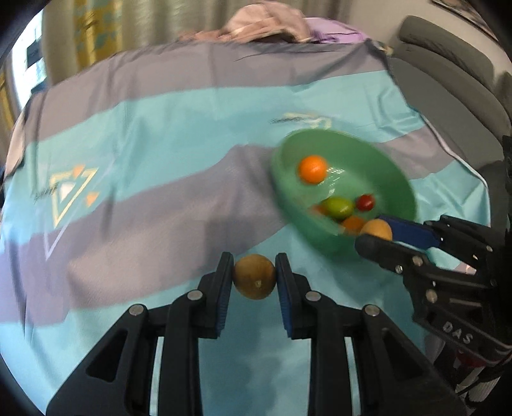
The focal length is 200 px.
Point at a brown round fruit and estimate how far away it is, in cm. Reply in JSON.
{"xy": [254, 280], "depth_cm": 10.3}
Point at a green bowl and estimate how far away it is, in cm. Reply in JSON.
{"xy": [393, 172], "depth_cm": 25.0}
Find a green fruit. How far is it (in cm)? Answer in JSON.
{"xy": [337, 206], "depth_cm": 25.0}
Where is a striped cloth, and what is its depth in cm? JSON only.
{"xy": [144, 154], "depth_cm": 30.5}
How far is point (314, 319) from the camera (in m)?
0.07
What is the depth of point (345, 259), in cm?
21.4
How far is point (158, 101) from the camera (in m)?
0.34
